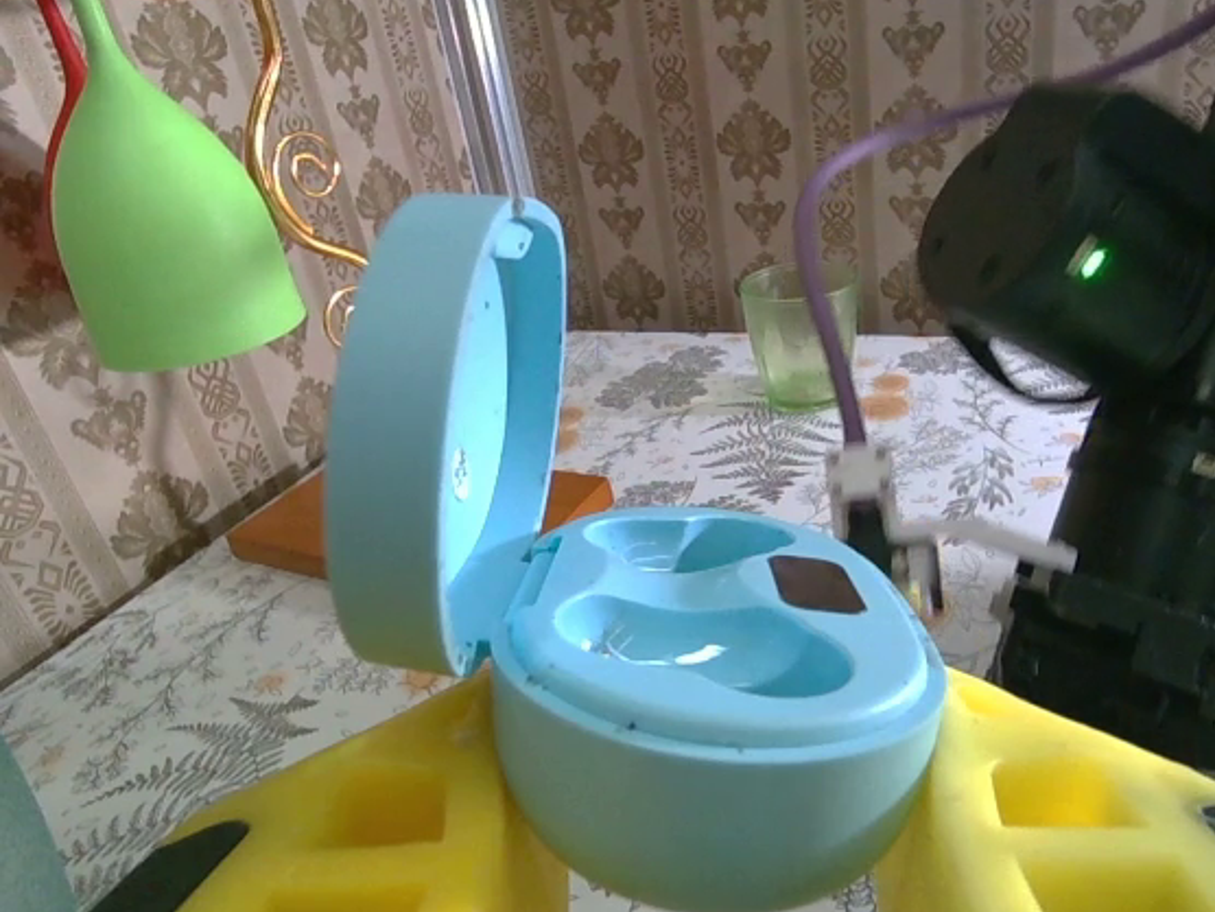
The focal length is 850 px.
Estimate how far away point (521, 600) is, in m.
0.08
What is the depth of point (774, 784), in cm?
5.7
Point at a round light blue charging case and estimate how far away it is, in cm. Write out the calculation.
Pixel: (722, 692)
Edge pixels: (352, 320), (858, 874)
Apparent size = √((858 - 352)² + (874 - 320)²) = 750 px
Real size ≈ 5.6 cm
Depth = focal length · real size / apparent size = 850 · 5.6 / 750 = 6.3 cm
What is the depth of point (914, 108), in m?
0.69
